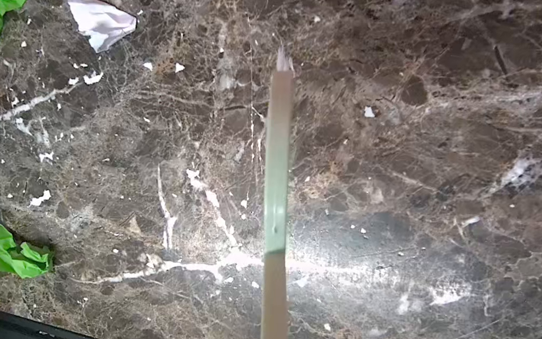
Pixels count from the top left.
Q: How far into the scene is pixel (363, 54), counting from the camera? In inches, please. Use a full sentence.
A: In camera coordinates, pixel (363, 54) has a depth of 9.6 in.
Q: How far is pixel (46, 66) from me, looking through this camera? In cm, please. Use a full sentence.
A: The depth of pixel (46, 66) is 32.9 cm.
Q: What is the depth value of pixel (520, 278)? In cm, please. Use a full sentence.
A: Pixel (520, 278) lies at roughly 23.1 cm from the camera.
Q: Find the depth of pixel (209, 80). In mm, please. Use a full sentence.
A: From the viewpoint of this photo, pixel (209, 80) is 282 mm away.
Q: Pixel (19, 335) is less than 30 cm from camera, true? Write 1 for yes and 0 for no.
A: 0
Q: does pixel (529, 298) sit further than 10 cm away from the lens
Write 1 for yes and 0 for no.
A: 1
